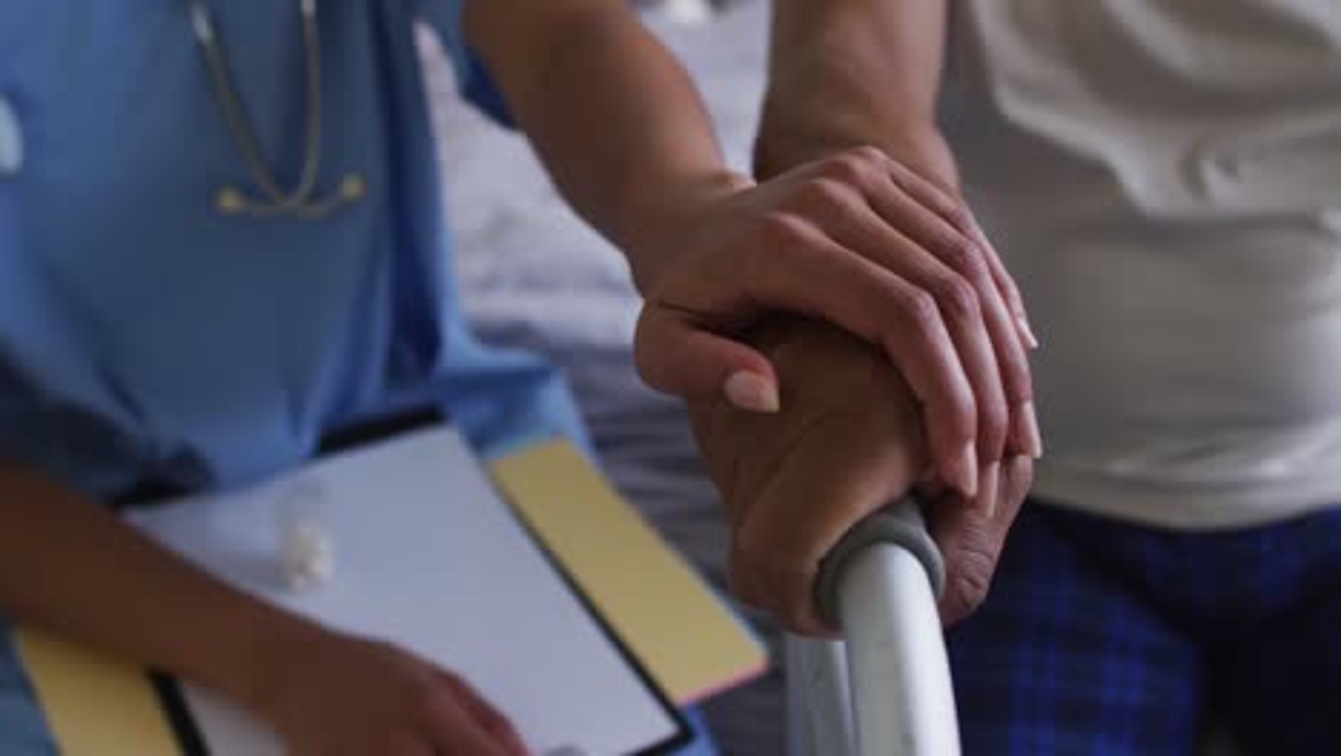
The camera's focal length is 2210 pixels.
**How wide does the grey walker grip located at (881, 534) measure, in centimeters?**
3.6 centimeters.

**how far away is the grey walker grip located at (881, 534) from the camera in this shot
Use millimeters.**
632 millimeters.

